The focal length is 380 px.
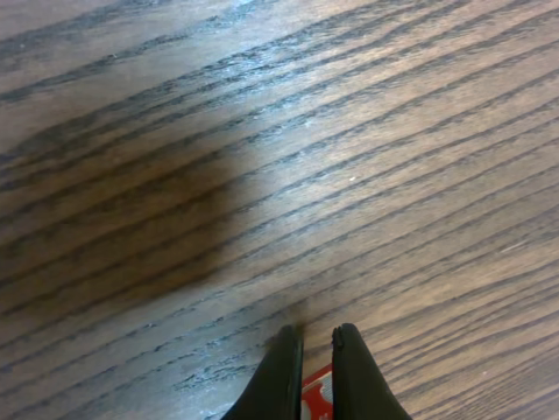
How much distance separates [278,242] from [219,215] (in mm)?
19

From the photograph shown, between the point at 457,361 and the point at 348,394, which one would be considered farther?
the point at 457,361

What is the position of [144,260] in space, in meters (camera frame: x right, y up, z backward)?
(-0.037, -0.014, -0.108)

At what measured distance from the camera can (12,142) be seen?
0.10m

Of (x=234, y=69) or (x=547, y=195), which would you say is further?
(x=547, y=195)

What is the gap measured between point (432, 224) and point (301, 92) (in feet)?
0.21

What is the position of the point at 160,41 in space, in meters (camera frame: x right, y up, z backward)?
(-0.030, 0.043, -0.099)

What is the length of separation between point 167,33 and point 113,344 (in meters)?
0.09

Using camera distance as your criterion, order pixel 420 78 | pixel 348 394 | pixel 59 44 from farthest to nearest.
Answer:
pixel 420 78
pixel 59 44
pixel 348 394

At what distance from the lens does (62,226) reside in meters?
0.10

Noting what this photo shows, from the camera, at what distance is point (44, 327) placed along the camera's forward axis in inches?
4.15

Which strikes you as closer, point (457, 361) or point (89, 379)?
point (89, 379)

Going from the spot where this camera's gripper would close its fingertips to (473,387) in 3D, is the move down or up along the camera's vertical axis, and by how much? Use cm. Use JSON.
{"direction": "down", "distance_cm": 3.7}

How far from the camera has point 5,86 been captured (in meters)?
0.09

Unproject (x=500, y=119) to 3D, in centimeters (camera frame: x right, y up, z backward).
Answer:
(7.7, 3.1, -12.5)

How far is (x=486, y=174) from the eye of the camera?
0.13 m

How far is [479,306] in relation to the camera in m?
0.14

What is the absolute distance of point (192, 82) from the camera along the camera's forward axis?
0.10 m

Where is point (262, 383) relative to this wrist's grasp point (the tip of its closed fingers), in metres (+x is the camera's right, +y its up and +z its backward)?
(-0.010, 0.004, 0.029)

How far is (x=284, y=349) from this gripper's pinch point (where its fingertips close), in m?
0.02

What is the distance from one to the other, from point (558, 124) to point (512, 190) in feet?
0.10

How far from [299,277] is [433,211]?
2.00 inches

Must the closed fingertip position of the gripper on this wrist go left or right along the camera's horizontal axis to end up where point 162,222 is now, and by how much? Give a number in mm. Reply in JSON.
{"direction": "left", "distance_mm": 39}

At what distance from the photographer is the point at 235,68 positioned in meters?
0.10

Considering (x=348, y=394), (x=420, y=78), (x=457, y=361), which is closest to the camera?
(x=348, y=394)

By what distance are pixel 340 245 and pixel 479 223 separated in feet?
0.18

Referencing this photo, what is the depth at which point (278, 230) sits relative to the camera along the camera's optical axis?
0.12 m
